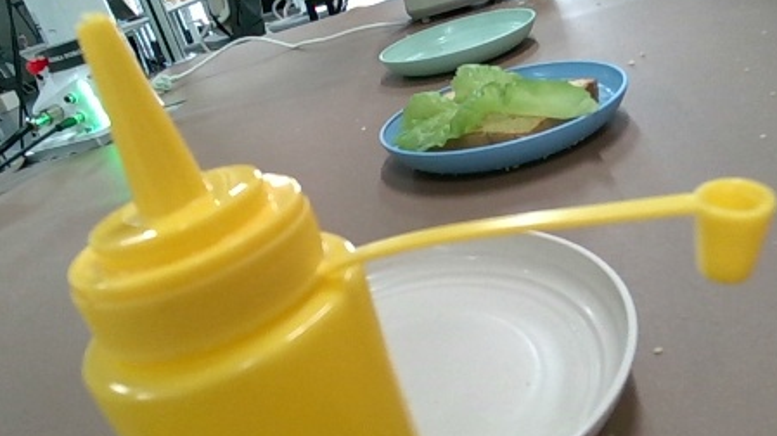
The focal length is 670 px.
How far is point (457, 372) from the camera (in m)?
0.28
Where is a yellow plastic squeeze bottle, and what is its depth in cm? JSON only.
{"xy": [237, 367], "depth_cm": 8.6}
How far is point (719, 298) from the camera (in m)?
0.29
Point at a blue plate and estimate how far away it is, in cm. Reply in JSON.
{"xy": [530, 147], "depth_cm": 45.5}
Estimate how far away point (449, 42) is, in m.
0.88
